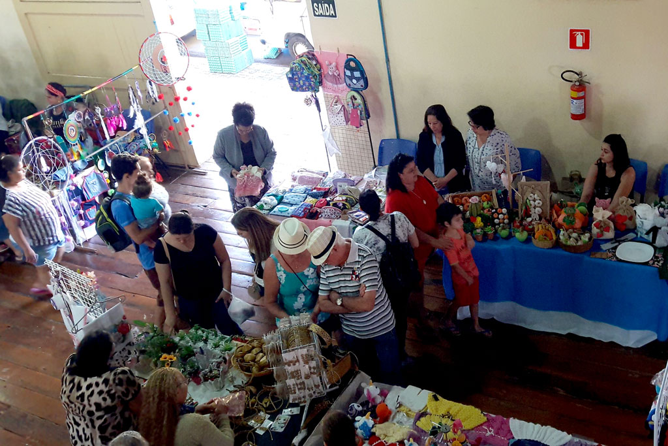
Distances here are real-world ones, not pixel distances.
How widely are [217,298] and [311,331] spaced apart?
4.05ft

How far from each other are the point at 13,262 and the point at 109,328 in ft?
12.2

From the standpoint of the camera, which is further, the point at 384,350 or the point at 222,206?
the point at 222,206

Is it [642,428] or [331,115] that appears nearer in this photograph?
[642,428]

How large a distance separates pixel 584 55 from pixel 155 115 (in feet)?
16.9

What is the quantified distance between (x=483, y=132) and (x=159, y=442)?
3442 mm

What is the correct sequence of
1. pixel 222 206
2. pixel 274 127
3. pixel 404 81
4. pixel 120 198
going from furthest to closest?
pixel 274 127
pixel 222 206
pixel 404 81
pixel 120 198

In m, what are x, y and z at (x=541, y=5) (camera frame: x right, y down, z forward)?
(1.69, -1.77, 4.97)

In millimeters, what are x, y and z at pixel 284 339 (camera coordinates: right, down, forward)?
(-296, 688, 3617)

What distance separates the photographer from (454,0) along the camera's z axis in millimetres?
5363

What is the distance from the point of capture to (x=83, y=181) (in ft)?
22.5

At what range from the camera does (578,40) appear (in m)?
4.93

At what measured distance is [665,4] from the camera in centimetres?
452

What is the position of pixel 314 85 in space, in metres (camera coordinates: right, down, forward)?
(-0.20, -1.42, 6.28)

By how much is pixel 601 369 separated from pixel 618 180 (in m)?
1.42

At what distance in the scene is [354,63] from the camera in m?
5.96

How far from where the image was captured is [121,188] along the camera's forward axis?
4.78 m

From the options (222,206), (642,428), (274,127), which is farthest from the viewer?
(274,127)

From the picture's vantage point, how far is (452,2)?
17.7 ft

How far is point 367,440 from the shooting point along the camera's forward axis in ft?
10.9

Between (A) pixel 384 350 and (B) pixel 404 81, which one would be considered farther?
(B) pixel 404 81

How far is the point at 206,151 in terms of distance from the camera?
28.0 ft

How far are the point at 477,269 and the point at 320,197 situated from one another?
5.65 feet
